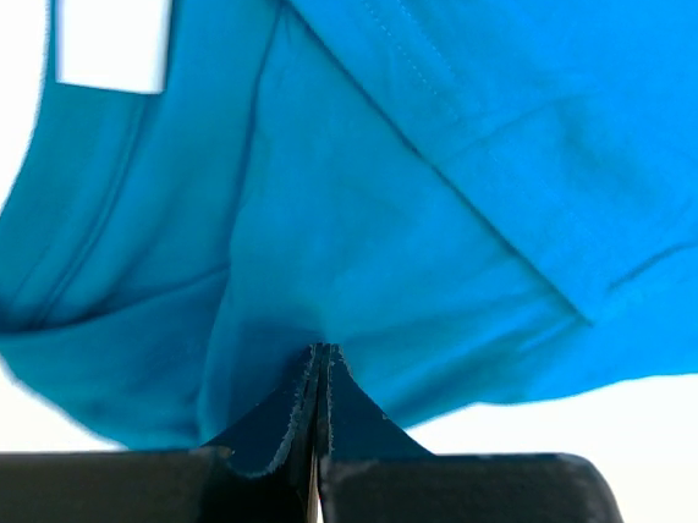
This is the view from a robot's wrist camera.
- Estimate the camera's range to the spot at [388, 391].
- 164 millimeters
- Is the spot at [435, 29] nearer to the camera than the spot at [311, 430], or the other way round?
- The spot at [311, 430]
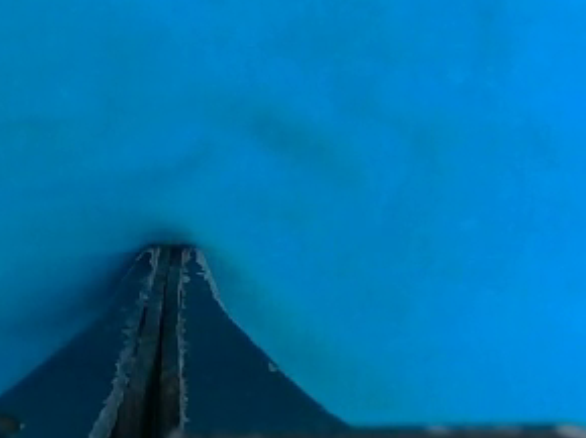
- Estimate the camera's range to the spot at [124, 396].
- 82 millimeters
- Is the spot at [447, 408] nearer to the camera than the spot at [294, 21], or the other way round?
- The spot at [294, 21]
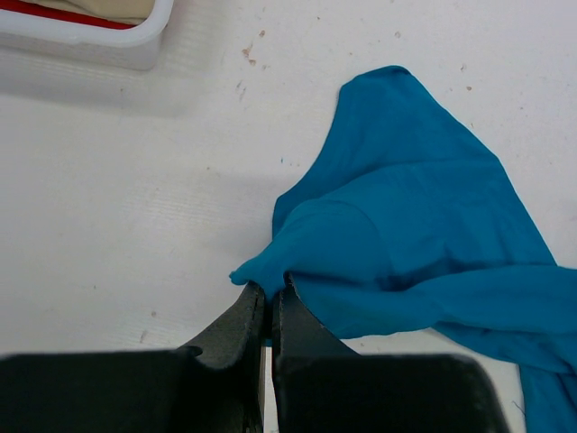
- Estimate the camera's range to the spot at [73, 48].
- 338 millimeters
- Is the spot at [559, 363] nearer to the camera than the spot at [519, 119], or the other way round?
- The spot at [559, 363]
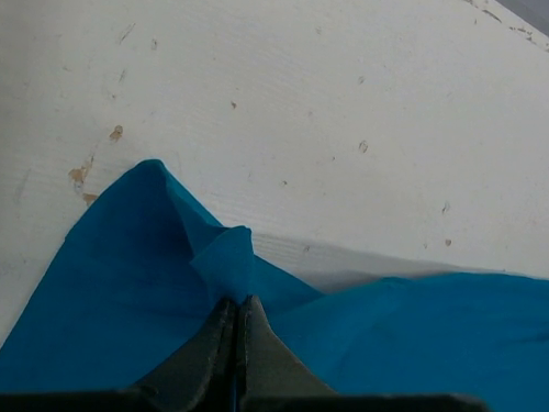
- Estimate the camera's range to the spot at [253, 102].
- 265 millimeters
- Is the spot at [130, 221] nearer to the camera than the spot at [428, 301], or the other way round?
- The spot at [130, 221]
